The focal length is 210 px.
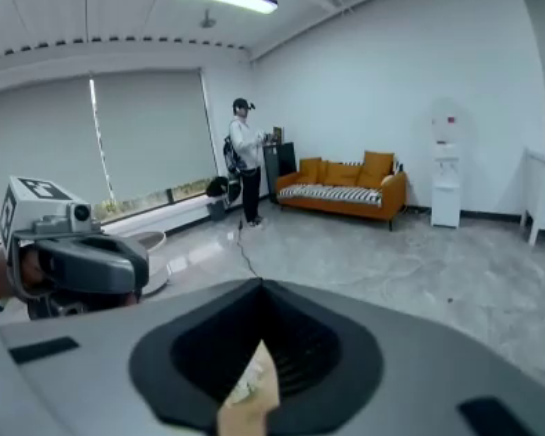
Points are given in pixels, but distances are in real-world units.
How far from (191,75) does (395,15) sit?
3.09 metres

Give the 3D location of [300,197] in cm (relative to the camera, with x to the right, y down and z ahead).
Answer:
(39.0, -27.7, 290.6)

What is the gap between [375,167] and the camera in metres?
2.39

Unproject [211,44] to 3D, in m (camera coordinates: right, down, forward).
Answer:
(-1.004, -2.830, 2.597)

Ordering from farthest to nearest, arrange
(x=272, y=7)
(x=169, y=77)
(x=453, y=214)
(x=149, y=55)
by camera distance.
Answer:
1. (x=169, y=77)
2. (x=149, y=55)
3. (x=453, y=214)
4. (x=272, y=7)

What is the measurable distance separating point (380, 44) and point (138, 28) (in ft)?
10.04

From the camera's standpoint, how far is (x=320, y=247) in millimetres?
2148

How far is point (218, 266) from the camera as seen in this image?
83.64 inches

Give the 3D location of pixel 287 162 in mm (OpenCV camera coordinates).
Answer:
(262, -945, 3418)

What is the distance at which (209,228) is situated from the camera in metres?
3.15

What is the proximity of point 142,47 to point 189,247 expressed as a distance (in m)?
2.90

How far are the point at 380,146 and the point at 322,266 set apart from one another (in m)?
1.70

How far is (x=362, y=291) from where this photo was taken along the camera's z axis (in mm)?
1459

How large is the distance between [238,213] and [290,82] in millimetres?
2391

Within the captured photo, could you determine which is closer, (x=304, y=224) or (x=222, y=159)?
(x=304, y=224)

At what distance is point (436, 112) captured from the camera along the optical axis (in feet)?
5.24

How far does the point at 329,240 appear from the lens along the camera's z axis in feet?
7.35

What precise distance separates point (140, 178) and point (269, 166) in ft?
6.86

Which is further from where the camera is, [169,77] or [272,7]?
[169,77]

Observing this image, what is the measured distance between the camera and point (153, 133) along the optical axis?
264.5 cm

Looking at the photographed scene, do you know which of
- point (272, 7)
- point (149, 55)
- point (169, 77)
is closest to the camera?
point (272, 7)

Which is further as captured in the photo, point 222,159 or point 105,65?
point 222,159

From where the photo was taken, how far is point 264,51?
2.82 m
